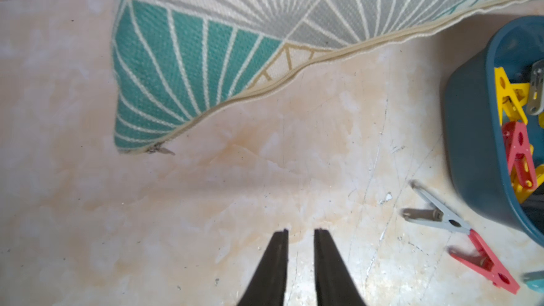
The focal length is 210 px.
[request] Taking max over x of the image's centre point and the red clothespin near <519, 158>, which would be picked, the centre or the object?
A) the object
B) the centre
[reply] A)
[request] With x growing to the right, is centre_x minus the dark teal storage box near <532, 39>'s x less than zero?
A) yes
B) no
[reply] A)
